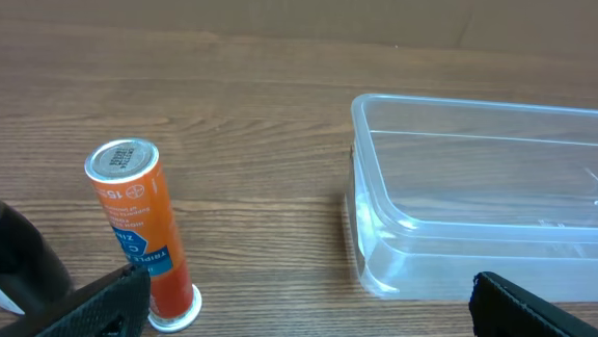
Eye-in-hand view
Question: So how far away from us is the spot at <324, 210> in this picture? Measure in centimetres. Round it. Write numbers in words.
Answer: Thirty centimetres.

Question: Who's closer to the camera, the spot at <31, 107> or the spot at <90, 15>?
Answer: The spot at <31, 107>.

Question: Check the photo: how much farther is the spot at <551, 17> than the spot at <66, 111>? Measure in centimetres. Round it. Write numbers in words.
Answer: Twenty-one centimetres.

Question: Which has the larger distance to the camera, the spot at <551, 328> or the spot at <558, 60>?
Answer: The spot at <558, 60>.

